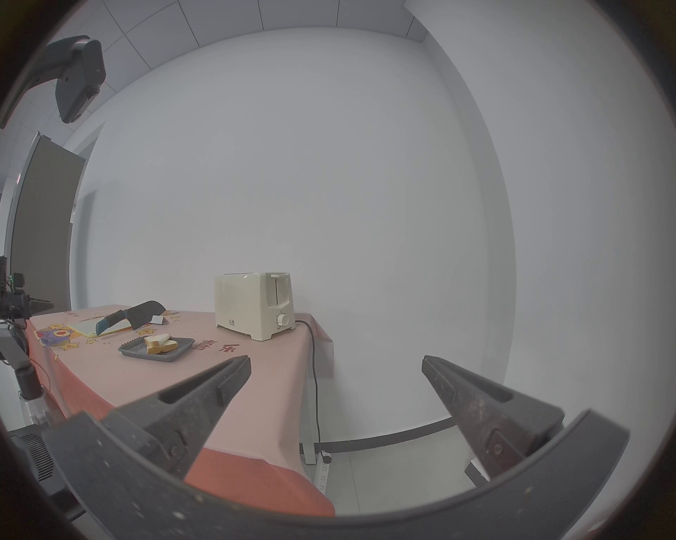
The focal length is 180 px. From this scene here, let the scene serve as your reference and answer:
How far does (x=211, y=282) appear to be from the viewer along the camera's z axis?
2.233 feet

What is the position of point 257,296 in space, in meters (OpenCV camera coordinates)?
(-0.180, 0.060, 0.401)

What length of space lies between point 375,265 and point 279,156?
634mm

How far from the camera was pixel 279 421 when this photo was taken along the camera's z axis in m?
0.161

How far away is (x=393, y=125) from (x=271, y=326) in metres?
1.038

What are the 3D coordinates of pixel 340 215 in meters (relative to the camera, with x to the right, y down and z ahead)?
(0.022, -0.222, 0.724)

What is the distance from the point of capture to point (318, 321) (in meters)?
0.714

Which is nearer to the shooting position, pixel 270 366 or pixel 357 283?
pixel 270 366

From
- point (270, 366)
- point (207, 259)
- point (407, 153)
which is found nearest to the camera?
point (270, 366)

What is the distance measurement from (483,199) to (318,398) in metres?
1.297

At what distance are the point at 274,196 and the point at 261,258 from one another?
0.863ft

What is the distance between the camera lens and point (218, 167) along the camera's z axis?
2.266 feet

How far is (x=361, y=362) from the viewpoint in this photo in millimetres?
726

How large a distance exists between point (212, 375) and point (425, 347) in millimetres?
878

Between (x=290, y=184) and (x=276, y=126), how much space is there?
347 mm

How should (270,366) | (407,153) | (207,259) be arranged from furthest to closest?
(407,153) > (207,259) > (270,366)

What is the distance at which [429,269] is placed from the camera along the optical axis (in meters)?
0.752

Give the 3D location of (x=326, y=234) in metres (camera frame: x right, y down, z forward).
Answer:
(-0.037, -0.143, 0.718)

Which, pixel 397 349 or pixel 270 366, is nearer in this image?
pixel 270 366

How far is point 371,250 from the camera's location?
0.731 metres

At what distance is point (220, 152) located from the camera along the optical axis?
691 mm

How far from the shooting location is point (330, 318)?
0.717 meters

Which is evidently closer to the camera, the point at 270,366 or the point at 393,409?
the point at 270,366
